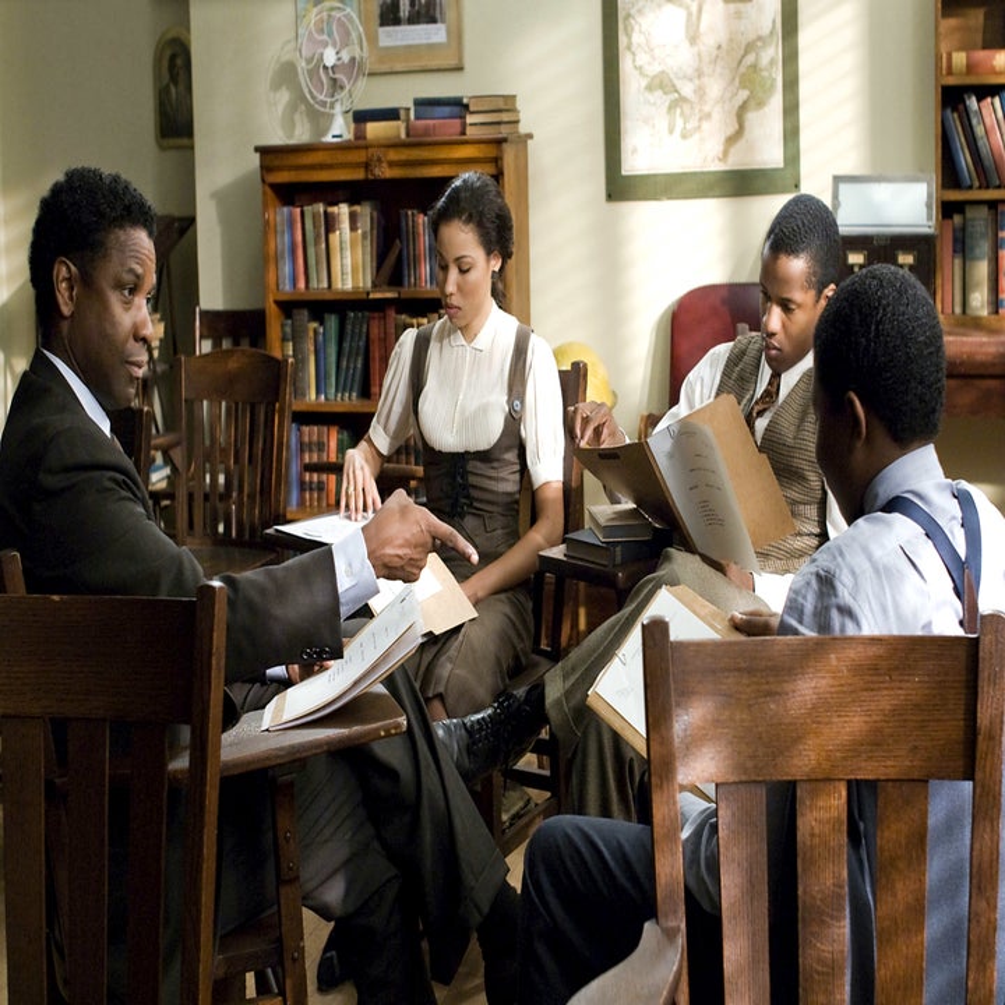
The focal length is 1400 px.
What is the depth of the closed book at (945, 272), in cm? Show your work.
Edge pixels: (946, 218), (946, 315)
Actual size ~ 29.8 cm
Size in pixels = 315 - 218 = 97 px
Depth = focal length * actual size / size in pixels = 1400 * 29.8 / 97 = 430.1 cm
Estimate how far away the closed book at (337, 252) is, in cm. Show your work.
Edge pixels: (332, 206), (338, 289)
Actual size ~ 28.6 cm
Size in pixels = sqrt((338 - 332)**2 + (289 - 206)**2) = 83 px
Depth = focal length * actual size / size in pixels = 1400 * 28.6 / 83 = 482.4 cm
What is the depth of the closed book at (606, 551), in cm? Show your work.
Edge pixels: (563, 542), (659, 555)
Actual size ~ 18.6 cm
Size in pixels = sqrt((659 - 563)**2 + (555 - 542)**2) = 97 px
Depth = focal length * actual size / size in pixels = 1400 * 18.6 / 97 = 268.5 cm
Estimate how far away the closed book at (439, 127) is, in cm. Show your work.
Edge pixels: (408, 128), (463, 128)
Actual size ~ 18.0 cm
Size in pixels = 463 - 408 = 55 px
Depth = focal length * actual size / size in pixels = 1400 * 18.0 / 55 = 458.2 cm
